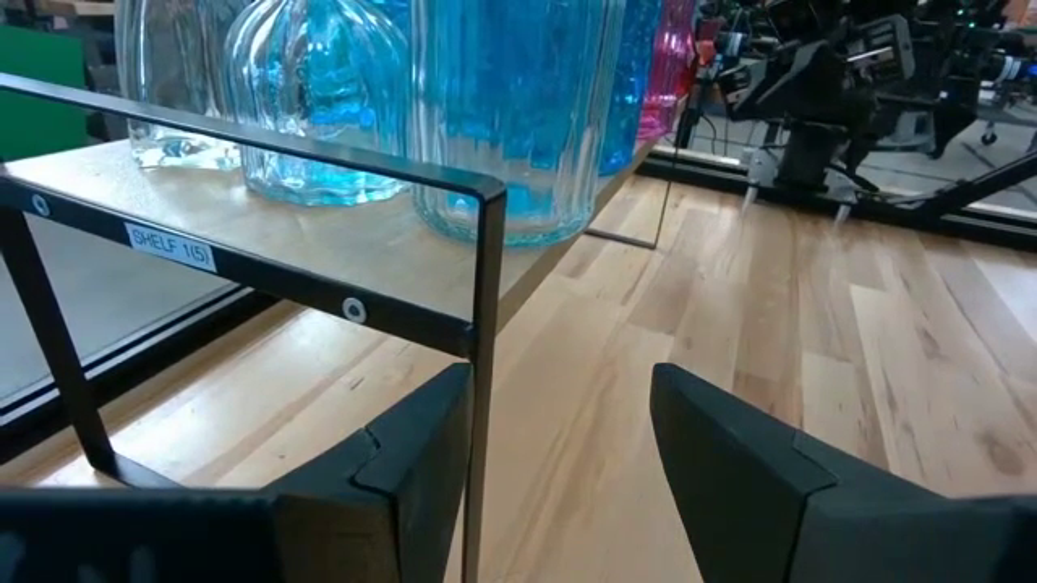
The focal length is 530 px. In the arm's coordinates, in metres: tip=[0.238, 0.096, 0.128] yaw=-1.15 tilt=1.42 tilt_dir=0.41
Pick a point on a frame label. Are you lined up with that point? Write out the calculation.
Frame label: pixel (167, 245)
Going straight down, the gripper lands: below the picture
Error right in the picture ~ -0.118 m
Error up in the picture ~ 0.058 m
Picture right, in the arm's axes = (cos(yaw), sin(yaw)) = (cos(-1.15), sin(-1.15)) = (0.408, -0.913)
Picture up, in the arm's axes = (-sin(yaw), cos(yaw)) = (0.913, 0.408)
Move = error right * picture right + error up * picture up = -0.118 * (0.408, -0.913) + 0.058 * (0.913, 0.408) = (0.005, 0.131) m
Goal = tip + move = (0.238, 0.096) + (0.005, 0.131) = (0.243, 0.227) m
Length of the move = sqrt(0.005**2 + 0.131**2) = 0.131 m
Lined up (within 0.02 m)? 0.131 >= 0.02, so no
